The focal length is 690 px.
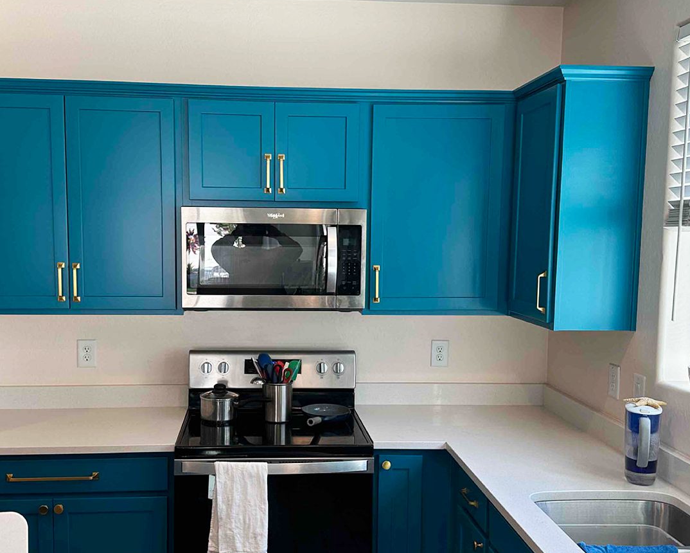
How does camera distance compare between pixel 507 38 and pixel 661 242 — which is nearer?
pixel 661 242

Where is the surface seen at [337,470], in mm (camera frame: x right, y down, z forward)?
(-26, 682, 2418)

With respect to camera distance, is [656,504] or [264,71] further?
[264,71]

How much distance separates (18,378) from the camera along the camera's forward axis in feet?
9.47

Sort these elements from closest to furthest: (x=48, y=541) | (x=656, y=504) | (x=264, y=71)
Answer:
1. (x=656, y=504)
2. (x=48, y=541)
3. (x=264, y=71)

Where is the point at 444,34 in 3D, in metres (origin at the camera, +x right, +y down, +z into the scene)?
(0.42, -1.03, 3.02)

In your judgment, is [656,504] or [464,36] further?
[464,36]

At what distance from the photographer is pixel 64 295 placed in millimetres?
2614

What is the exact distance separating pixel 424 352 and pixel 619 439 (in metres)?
0.91

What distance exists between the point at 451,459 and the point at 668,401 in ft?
2.45

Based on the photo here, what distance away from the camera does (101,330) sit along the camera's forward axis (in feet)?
9.59

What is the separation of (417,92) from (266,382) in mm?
1269

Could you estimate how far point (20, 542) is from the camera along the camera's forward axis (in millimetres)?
1015

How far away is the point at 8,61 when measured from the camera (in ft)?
9.22

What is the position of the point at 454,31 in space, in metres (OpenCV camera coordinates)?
(0.47, -1.04, 3.02)

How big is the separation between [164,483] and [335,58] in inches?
72.9

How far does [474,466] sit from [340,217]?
1029 mm

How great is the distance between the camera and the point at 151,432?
2544 mm

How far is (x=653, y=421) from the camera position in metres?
2.08

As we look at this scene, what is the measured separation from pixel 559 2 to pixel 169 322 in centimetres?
213

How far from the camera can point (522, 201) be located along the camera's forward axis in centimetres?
267

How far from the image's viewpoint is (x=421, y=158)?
275cm

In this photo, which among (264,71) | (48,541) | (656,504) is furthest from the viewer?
(264,71)
